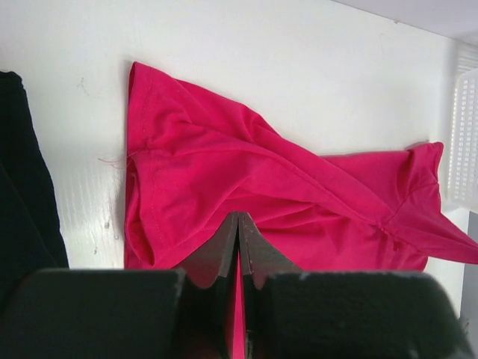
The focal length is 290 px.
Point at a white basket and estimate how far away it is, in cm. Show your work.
Position in the image: (464, 156)
Opposite edges: (462, 74), (462, 206)
Size in the image = 206 - 74 = 132 px
Real size ≈ 27.0 cm
Depth = focal length × real size / size in the image = 290 × 27.0 / 132 = 59.3 cm
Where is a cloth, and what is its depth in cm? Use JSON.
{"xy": [206, 158], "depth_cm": 28.6}
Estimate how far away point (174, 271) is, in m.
0.034
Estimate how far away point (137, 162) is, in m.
0.248
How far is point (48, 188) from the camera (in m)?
0.209
